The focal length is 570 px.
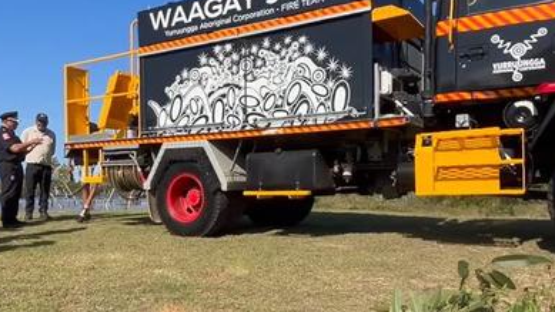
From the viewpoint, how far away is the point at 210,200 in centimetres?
694

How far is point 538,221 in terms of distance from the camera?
8642 millimetres

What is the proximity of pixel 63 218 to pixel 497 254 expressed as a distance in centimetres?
800

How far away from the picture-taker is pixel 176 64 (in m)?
7.65

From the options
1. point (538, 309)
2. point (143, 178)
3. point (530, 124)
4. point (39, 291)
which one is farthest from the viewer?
point (143, 178)

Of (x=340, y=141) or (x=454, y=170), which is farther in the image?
(x=340, y=141)

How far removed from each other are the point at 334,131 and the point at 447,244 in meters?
1.71

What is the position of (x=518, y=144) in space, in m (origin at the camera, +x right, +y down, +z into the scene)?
(2.30, -0.10, 5.48)

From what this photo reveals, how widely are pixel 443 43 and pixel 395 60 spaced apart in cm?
96

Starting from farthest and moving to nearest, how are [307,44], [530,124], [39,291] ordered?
1. [307,44]
2. [530,124]
3. [39,291]

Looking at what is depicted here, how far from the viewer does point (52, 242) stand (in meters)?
6.38

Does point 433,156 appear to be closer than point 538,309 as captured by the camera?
No

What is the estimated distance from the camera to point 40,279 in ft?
13.5

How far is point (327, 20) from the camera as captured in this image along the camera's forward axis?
642 centimetres

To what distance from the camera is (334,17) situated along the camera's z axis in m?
6.36

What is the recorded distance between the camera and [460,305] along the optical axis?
216 centimetres

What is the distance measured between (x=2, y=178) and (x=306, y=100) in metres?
5.64

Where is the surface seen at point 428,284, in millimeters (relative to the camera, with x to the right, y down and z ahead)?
(1085, 924, 4058)

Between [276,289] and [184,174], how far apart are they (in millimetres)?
3662

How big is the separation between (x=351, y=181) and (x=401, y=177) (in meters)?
0.71

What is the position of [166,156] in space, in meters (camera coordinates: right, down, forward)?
(-1.47, 0.00, 7.42)

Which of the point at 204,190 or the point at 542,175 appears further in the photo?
the point at 204,190

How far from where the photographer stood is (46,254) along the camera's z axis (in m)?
5.41
